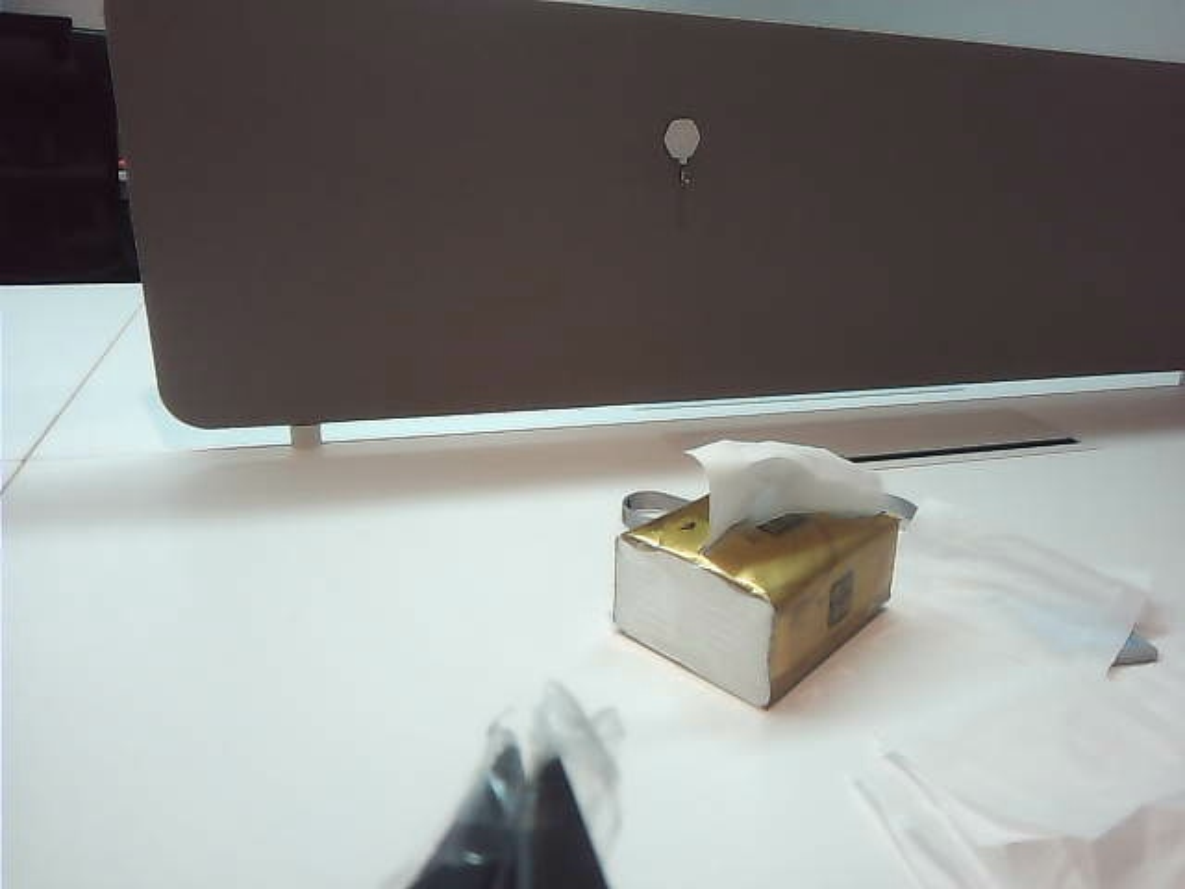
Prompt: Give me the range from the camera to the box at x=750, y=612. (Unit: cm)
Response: The z-distance from the camera to the box at x=750, y=612 is 39.2 centimetres.

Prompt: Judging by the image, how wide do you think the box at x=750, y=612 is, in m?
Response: The width across the box at x=750, y=612 works out to 0.088 metres.

